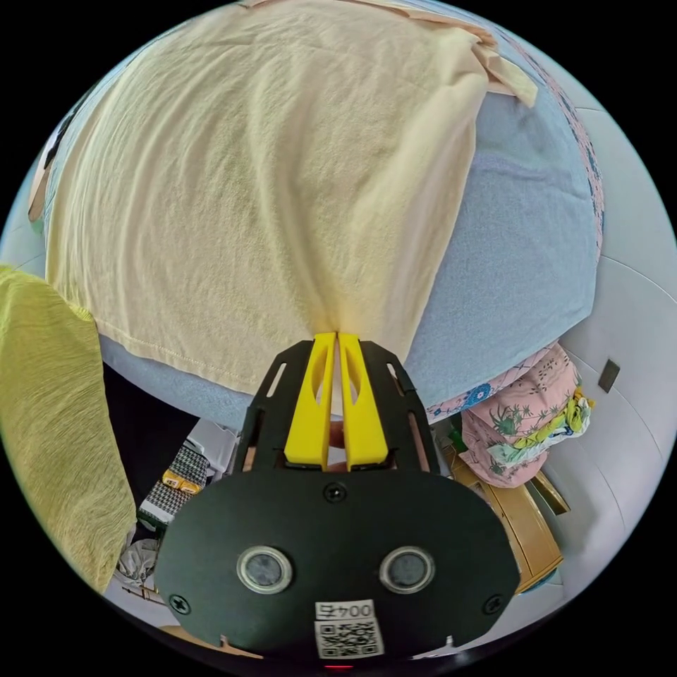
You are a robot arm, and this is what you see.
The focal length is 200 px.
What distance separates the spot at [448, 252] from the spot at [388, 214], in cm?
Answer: Approximately 7.9 cm.
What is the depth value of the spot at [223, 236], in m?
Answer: Approximately 0.142 m.
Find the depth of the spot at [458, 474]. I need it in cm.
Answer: Approximately 141.9 cm.
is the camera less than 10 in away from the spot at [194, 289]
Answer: Yes.
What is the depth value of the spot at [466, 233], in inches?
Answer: Approximately 6.5 in.
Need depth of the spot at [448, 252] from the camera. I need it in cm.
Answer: Approximately 17.4 cm.
